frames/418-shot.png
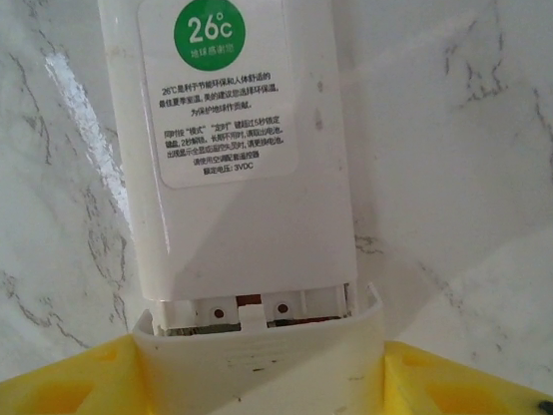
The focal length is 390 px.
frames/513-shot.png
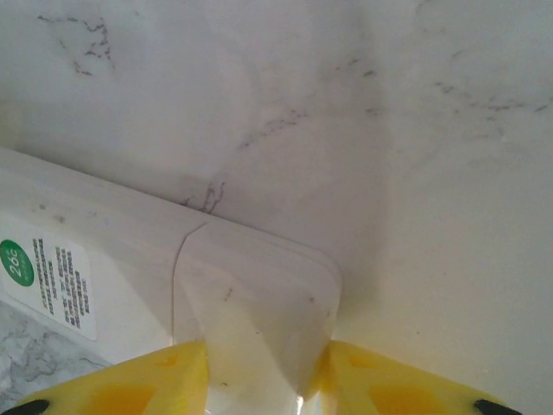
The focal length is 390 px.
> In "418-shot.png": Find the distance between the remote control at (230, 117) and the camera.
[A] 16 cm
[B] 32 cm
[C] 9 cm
C
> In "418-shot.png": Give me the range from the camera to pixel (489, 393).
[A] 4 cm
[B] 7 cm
B
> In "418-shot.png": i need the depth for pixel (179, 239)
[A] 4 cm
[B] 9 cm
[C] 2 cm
B
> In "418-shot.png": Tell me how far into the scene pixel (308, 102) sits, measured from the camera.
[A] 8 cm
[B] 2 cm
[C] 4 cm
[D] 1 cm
A
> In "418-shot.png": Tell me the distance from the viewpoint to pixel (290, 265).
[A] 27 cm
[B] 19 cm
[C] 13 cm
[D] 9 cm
D
